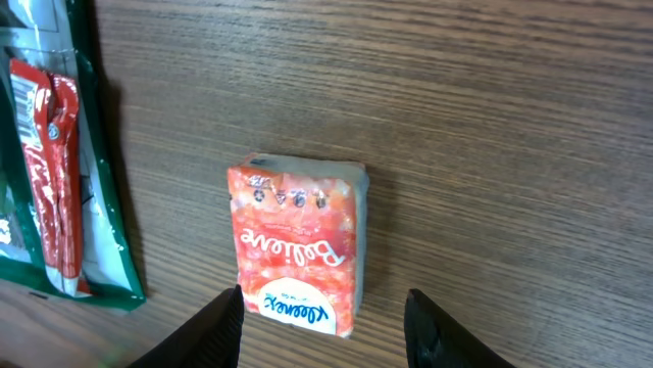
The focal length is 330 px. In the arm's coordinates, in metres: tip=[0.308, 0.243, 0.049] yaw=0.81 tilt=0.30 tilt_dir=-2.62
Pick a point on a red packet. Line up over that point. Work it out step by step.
Red packet: at (298, 195)
Spot straight below the gripper: (348, 247)
Gap right in the picture ≈ -0.019 m
Gap up in the picture ≈ 0.020 m
Picture right, in the arm's axes = (cos(yaw), sin(yaw)) = (cos(0.81), sin(0.81)) = (0.689, 0.724)
Picture up, in the arm's axes = (-sin(yaw), cos(yaw)) = (-0.724, 0.689)
Move = gap right × picture right + gap up × picture up = -0.019 × (0.689, 0.724) + 0.020 × (-0.724, 0.689) = (-0.028, 0.000) m
Target = tip + move = (0.308, 0.243) + (-0.028, 0.000) = (0.280, 0.243) m
Length of the move = √((-0.028)² + 0.000²) = 0.028 m
Lined up already (within 0.02 m)? 0.028 ≥ 0.02, so no
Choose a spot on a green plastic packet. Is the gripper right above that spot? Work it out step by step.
Green plastic packet: at (44, 25)
Spot straight below the gripper: (348, 247)
Gap right in the picture ≈ -0.148 m
Gap up in the picture ≈ 0.081 m
Picture right, in the arm's axes = (cos(yaw), sin(yaw)) = (cos(0.81), sin(0.81)) = (0.689, 0.724)
Picture up, in the arm's axes = (-sin(yaw), cos(yaw)) = (-0.724, 0.689)
Move = gap right × picture right + gap up × picture up = -0.148 × (0.689, 0.724) + 0.081 × (-0.724, 0.689) = (-0.161, -0.051) m
Target = tip + move = (0.308, 0.243) + (-0.161, -0.051) = (0.147, 0.192) m
Length of the move = √((-0.161)² + (-0.051)²) = 0.169 m
Lined up (within 0.02 m)? 0.169 ≥ 0.02, so no
